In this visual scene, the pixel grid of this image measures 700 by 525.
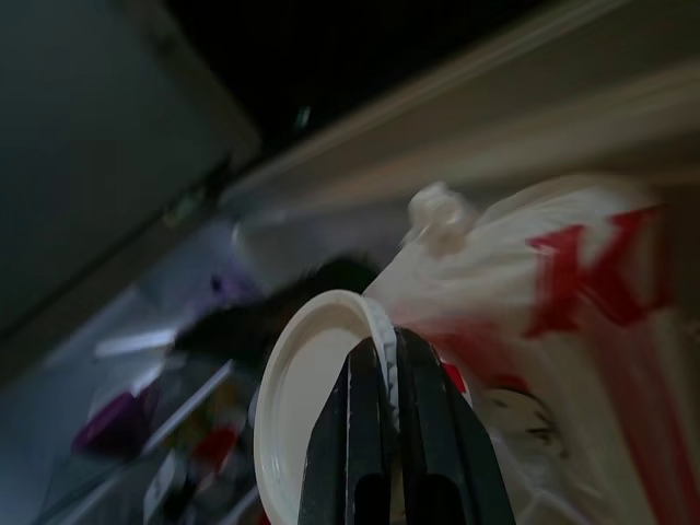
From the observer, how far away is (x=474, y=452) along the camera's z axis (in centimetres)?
7.2

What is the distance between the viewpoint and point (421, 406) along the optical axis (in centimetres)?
7.7

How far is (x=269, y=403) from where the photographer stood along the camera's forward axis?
0.463 feet

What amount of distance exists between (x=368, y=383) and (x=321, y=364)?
1.93 inches

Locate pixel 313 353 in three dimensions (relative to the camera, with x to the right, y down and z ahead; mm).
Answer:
(-12, 30, 137)

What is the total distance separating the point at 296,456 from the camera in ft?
0.421

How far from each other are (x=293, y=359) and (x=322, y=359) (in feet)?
0.048

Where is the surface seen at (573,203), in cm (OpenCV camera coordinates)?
(5.7, -1.4, 11.3)

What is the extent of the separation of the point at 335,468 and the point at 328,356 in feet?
0.197

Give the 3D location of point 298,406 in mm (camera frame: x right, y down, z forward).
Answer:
(-17, 46, 136)

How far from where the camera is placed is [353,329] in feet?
0.404

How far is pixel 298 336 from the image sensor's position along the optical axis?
141 millimetres

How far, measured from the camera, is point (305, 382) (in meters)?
0.137

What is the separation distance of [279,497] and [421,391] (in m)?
0.068

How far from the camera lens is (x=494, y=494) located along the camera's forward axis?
0.065 metres

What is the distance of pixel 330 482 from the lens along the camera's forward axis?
0.069 metres
